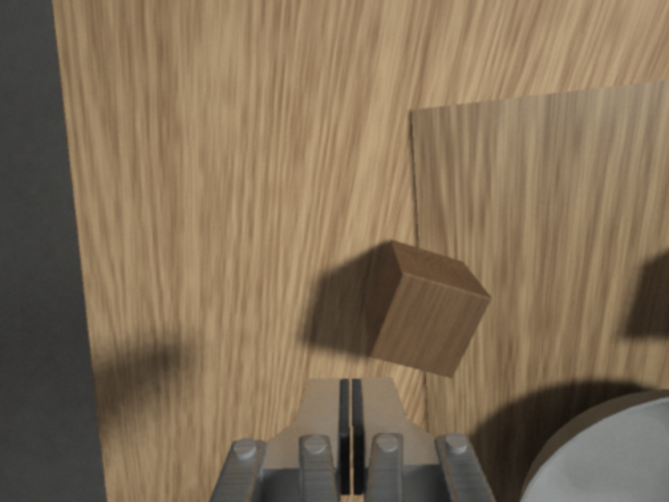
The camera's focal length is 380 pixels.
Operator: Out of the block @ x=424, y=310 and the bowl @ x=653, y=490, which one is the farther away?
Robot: bowl
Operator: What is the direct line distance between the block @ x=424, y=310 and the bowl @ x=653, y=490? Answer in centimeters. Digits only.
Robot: 28.4
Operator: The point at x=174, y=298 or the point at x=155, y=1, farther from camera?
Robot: point at x=174, y=298
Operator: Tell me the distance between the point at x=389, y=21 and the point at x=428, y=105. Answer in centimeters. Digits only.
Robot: 4.3
